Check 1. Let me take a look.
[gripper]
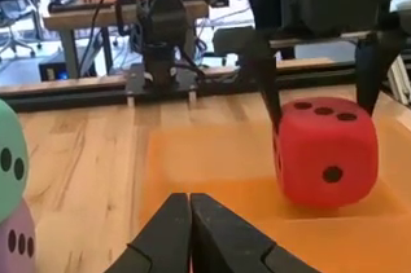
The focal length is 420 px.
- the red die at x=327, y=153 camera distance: 35.2 cm
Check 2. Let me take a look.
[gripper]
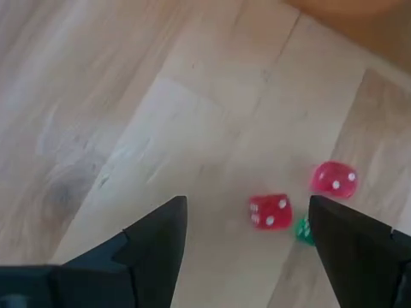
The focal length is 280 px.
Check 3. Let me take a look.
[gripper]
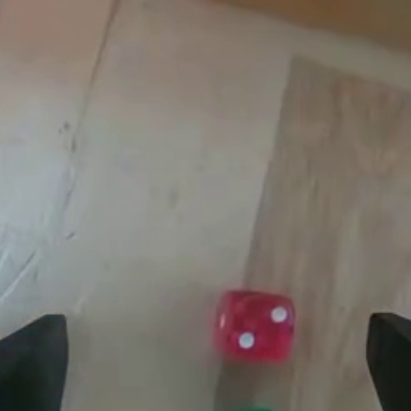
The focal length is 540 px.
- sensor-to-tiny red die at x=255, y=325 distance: 10.6 cm
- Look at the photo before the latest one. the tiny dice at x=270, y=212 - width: 1.7 cm
